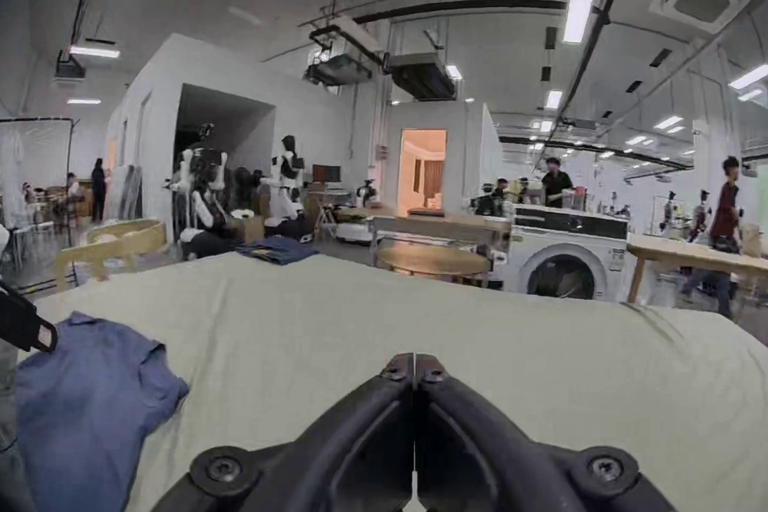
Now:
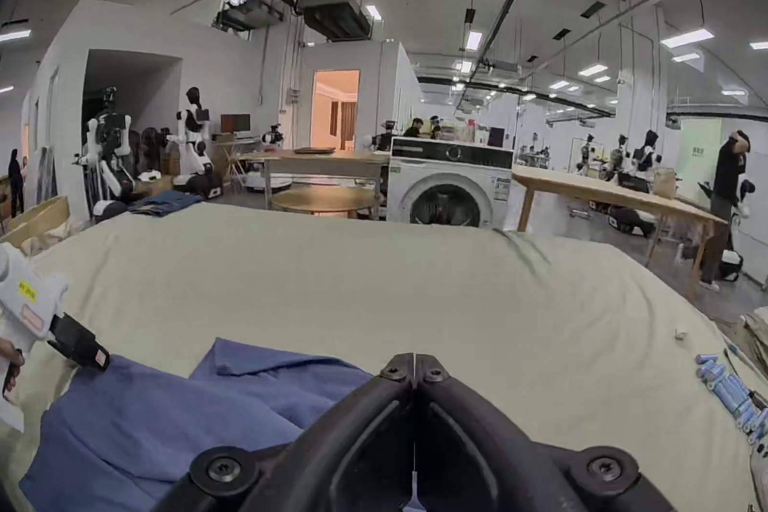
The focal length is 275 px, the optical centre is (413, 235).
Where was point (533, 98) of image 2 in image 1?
[611, 155]
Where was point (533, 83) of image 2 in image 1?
[610, 139]
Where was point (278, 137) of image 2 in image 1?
[372, 192]
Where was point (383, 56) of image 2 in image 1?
[468, 117]
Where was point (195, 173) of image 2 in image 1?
[287, 218]
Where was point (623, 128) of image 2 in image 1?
[702, 181]
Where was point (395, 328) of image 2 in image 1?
[591, 409]
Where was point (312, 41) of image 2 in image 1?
[398, 99]
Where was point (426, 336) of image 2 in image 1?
[619, 413]
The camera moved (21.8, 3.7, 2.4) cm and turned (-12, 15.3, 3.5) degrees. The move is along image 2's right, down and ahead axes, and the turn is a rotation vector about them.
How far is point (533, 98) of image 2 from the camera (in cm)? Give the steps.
Match in image 1: (611, 155)
Lens distortion: too large to triangulate
Estimated depth ≈ 684.4 cm
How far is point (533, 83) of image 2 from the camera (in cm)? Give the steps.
Match in image 1: (610, 139)
Lens distortion: too large to triangulate
Estimated depth ≈ 713.8 cm
